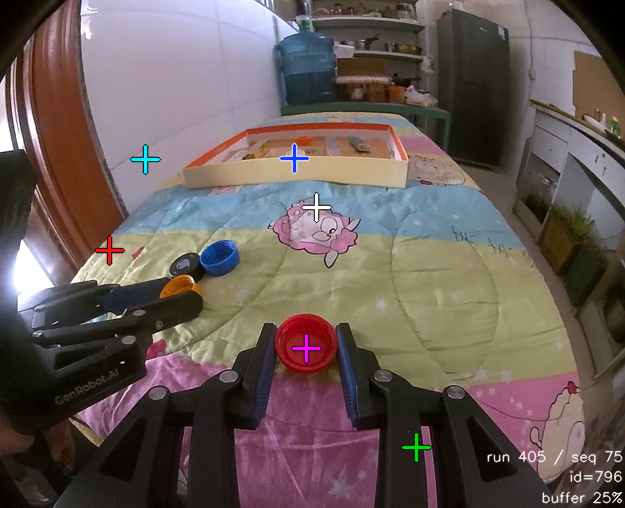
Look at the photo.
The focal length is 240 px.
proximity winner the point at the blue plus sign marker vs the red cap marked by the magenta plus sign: the red cap marked by the magenta plus sign
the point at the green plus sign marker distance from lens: 0.043 meters
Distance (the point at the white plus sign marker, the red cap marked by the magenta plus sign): 0.151 meters
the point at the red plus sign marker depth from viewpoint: 0.223 meters
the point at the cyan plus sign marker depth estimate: 0.314 meters
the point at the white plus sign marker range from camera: 0.229 meters
